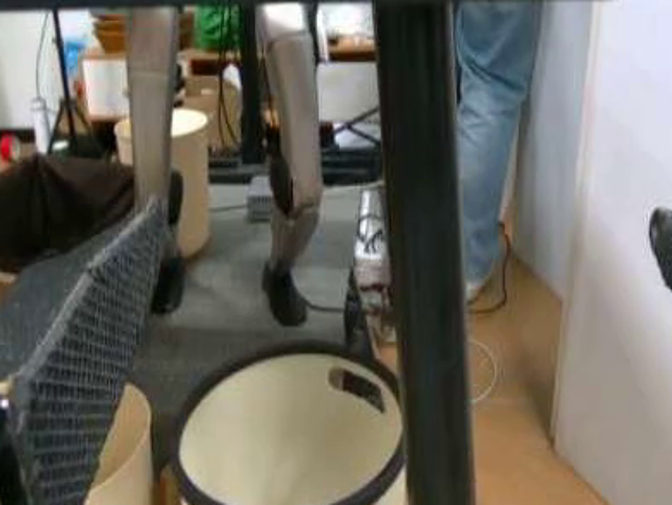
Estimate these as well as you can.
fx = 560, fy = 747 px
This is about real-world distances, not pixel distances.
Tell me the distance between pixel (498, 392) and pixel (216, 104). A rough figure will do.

roughly 1.4 m

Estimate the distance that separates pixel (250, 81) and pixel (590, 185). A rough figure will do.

Best guess: 1.3 m.

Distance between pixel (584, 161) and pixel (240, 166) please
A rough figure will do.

The distance is about 1.4 m.

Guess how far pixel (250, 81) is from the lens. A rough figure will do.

I'd estimate 1.9 m.

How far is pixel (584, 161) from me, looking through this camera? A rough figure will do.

Depth: 0.9 m.

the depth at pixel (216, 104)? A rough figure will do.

2.2 m, roughly.

